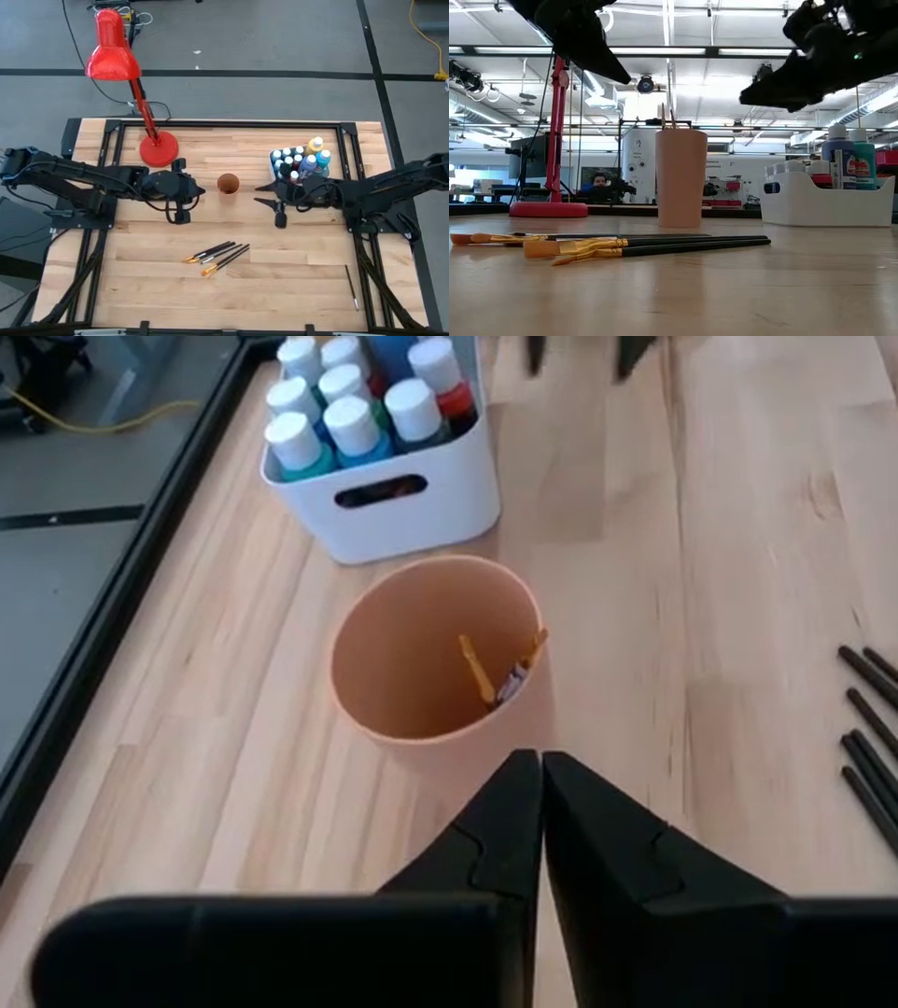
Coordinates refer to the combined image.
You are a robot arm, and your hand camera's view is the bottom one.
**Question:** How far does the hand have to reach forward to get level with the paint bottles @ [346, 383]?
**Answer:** 28.9 centimeters

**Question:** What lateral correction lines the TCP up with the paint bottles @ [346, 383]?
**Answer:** left: 9.3 centimeters

